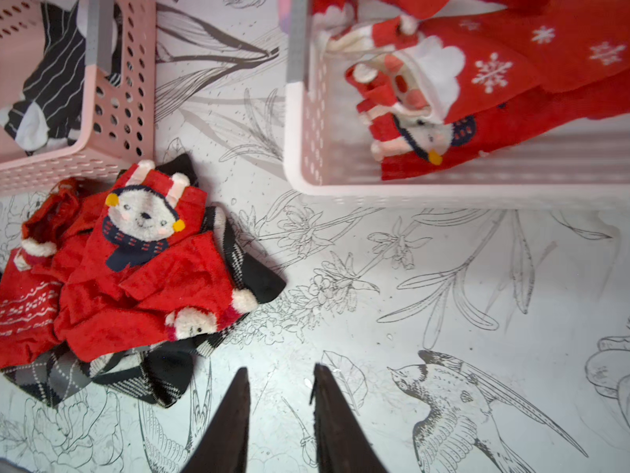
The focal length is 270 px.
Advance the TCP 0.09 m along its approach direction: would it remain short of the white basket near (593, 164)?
Yes.
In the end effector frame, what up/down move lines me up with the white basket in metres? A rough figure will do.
Up 0.04 m.
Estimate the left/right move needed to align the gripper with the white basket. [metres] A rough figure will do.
Right 0.21 m.
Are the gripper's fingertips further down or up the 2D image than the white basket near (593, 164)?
Down.
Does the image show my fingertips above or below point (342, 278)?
Below.
